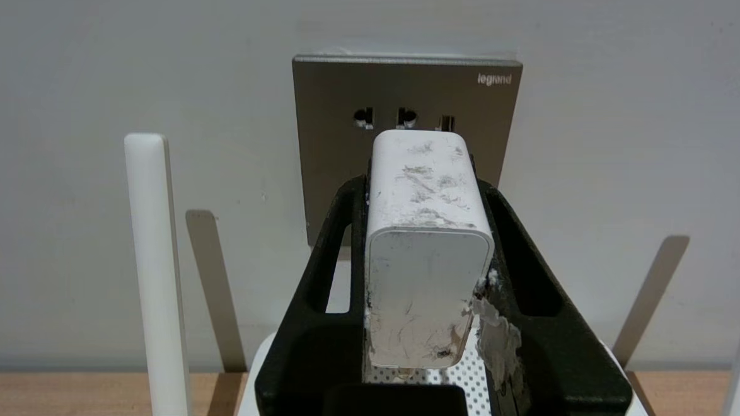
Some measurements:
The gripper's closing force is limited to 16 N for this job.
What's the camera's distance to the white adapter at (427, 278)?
9.2 cm

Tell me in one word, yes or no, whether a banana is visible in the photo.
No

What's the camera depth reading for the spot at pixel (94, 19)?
14.8 cm

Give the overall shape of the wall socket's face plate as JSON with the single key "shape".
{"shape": "rectangular"}

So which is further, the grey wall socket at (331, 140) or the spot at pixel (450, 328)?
The grey wall socket at (331, 140)

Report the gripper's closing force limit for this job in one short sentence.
The gripper's closing force limit is 16 N.

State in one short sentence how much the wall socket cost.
I can't tell the wall socket's price from a photo.

